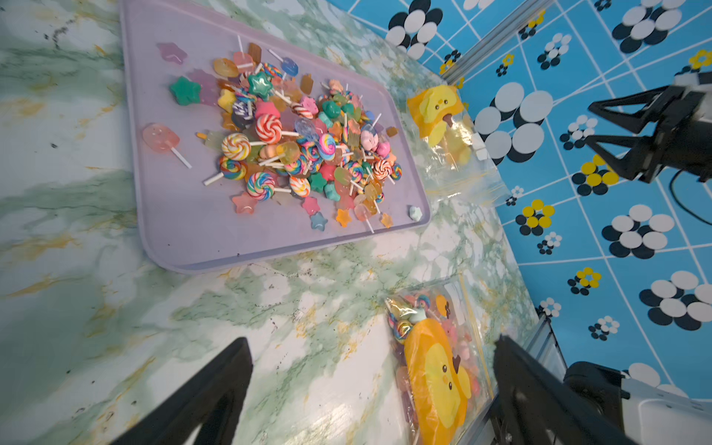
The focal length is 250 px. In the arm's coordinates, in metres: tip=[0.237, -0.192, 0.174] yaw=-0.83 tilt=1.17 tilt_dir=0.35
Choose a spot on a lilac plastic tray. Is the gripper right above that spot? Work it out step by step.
Lilac plastic tray: pixel (196, 237)
Spot straight below the gripper: (233, 361)
Offset right in the picture ~ -0.053 m
Offset up in the picture ~ 0.085 m
Picture right, in the arm's axes = (cos(yaw), sin(yaw)) = (cos(-0.83), sin(-0.83)) = (0.675, -0.738)
Picture up, in the arm's axes = (-sin(yaw), cos(yaw)) = (0.738, 0.675)
Move = offset right * picture right + offset up * picture up = -0.053 * (0.675, -0.738) + 0.085 * (0.738, 0.675) = (0.027, 0.096) m
Target = tip + move = (0.237, -0.192) + (0.027, 0.096) = (0.264, -0.096) m
Distance to move = sqrt(0.027**2 + 0.096**2) = 0.100 m
Lined up (within 0.02 m)? 0.100 >= 0.02, so no
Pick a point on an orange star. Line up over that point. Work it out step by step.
Orange star: pixel (342, 217)
Spot straight below the gripper: (233, 361)
Offset right in the picture ~ 0.089 m
Offset up in the picture ~ 0.152 m
Picture right, in the arm's axes = (cos(yaw), sin(yaw)) = (cos(-0.83), sin(-0.83)) = (0.675, -0.738)
Picture up, in the arm's axes = (-sin(yaw), cos(yaw)) = (0.738, 0.675)
Move = offset right * picture right + offset up * picture up = 0.089 * (0.675, -0.738) + 0.152 * (0.738, 0.675) = (0.172, 0.037) m
Target = tip + move = (0.237, -0.192) + (0.172, 0.037) = (0.409, -0.155) m
Distance to move = sqrt(0.172**2 + 0.037**2) = 0.176 m
Lined up before the move (within 0.02 m)? 0.176 >= 0.02, so no
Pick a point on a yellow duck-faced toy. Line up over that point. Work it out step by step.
Yellow duck-faced toy: pixel (438, 377)
Spot straight below the gripper: (233, 361)
Offset right in the picture ~ 0.227 m
Offset up in the picture ~ -0.013 m
Picture right, in the arm's axes = (cos(yaw), sin(yaw)) = (cos(-0.83), sin(-0.83)) = (0.675, -0.738)
Picture up, in the arm's axes = (-sin(yaw), cos(yaw)) = (0.738, 0.675)
Move = offset right * picture right + offset up * picture up = 0.227 * (0.675, -0.738) + (-0.013) * (0.738, 0.675) = (0.144, -0.176) m
Target = tip + move = (0.237, -0.192) + (0.144, -0.176) = (0.381, -0.368) m
Distance to move = sqrt(0.144**2 + (-0.176)**2) = 0.227 m
Lined up before the move (within 0.02 m)? 0.227 >= 0.02, so no
